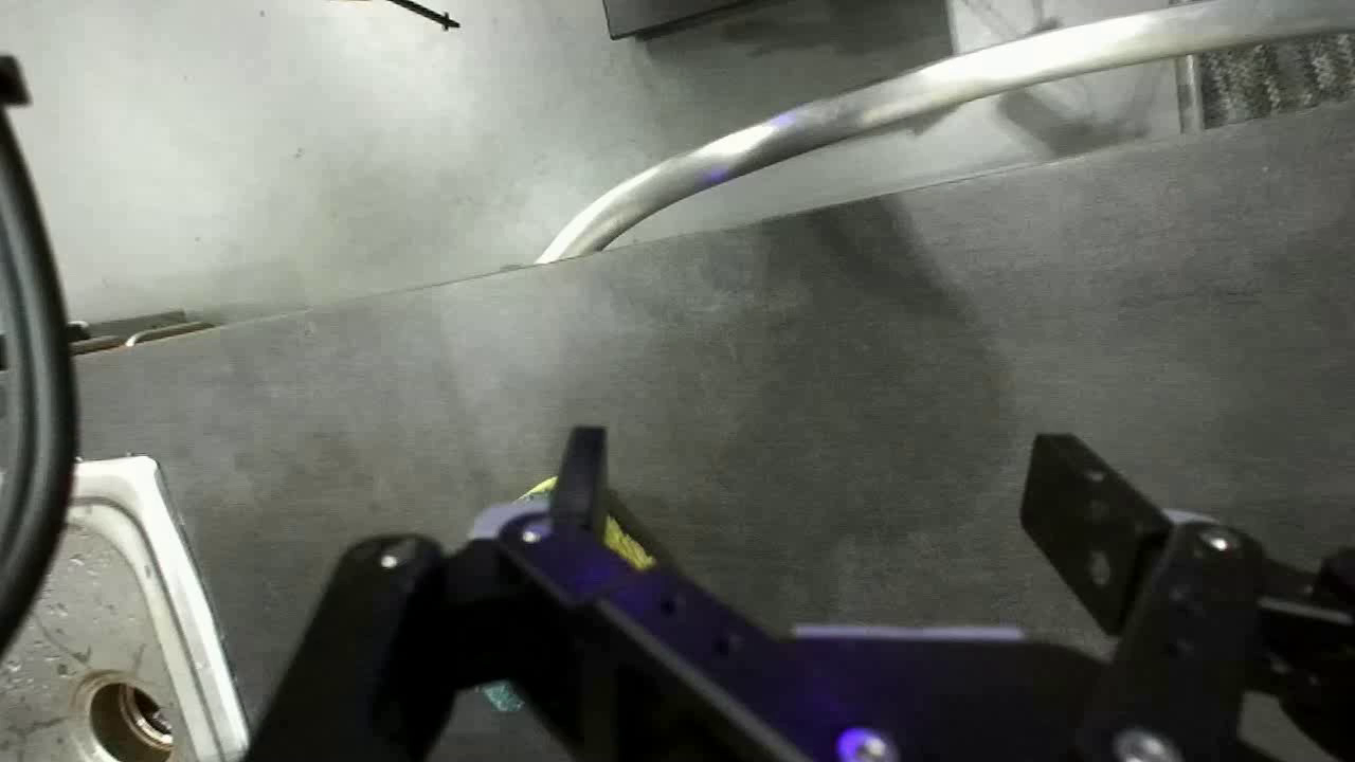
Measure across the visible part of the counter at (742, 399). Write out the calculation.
True span ≈ 18.9 cm
Edges: (710, 232), (786, 623)
Span in pixels = sqrt((786 - 710)^2 + (623 - 232)^2) = 398 px
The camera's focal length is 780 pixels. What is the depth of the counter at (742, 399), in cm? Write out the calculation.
Depth = focal length * true span / span in pixels = 780 * 18.9 / 398 = 37.0 cm
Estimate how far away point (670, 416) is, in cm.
36.6
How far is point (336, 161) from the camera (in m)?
1.114
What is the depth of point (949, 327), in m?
0.331
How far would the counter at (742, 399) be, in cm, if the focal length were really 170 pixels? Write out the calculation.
Depth = focal length * true span / span in pixels = 170 * 18.9 / 398 = 8.1 cm
